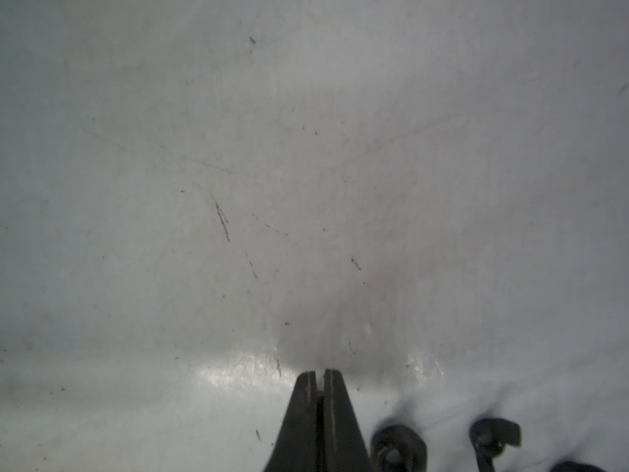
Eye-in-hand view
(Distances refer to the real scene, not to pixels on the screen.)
The distance from the spot at pixel (x=397, y=138) to the spot at pixel (x=588, y=183) is 6.3 centimeters.
The spot at pixel (x=561, y=93) is at a depth of 8.1 centimeters.
The direct distance between the spot at pixel (x=547, y=118) and the spot at pixel (x=442, y=198) works out to 3.9 centimeters.
